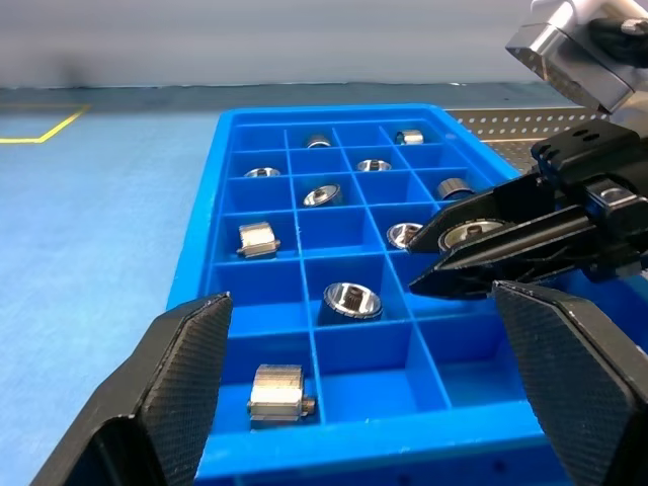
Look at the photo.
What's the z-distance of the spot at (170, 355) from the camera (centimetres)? Around 7.0 centimetres
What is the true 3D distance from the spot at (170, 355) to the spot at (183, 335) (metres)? Around 0.005 metres
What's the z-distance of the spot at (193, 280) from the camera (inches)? Around 7.5 inches
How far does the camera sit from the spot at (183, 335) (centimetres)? Around 7.5 centimetres
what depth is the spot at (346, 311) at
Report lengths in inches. Around 8.4 inches
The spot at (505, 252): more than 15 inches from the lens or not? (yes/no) No
